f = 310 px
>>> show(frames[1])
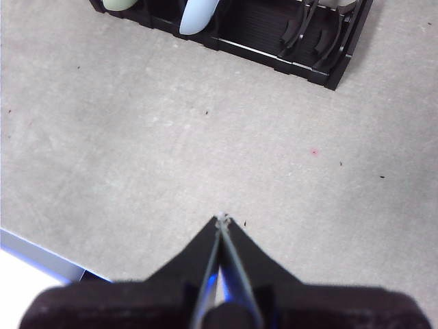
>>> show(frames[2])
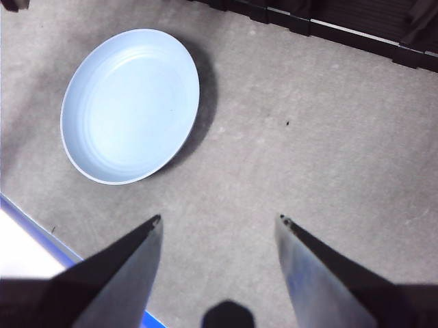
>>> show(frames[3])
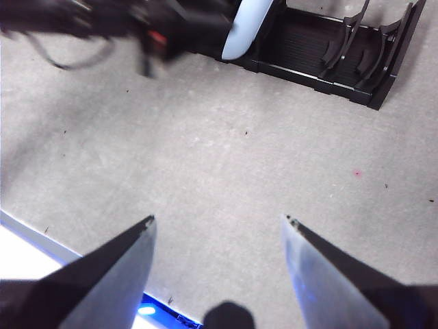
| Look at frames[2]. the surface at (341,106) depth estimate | 319 mm |
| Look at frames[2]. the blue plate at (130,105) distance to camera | 406 mm |
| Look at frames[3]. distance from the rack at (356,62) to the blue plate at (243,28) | 185 mm |
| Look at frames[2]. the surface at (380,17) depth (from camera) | 314 mm |
